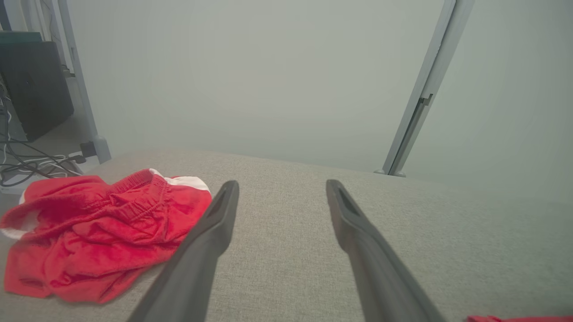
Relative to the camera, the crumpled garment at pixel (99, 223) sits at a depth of 18.3 centimetres.
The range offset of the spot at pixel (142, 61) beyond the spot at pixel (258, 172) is 23.0 centimetres.
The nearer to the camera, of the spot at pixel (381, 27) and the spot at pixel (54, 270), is the spot at pixel (54, 270).
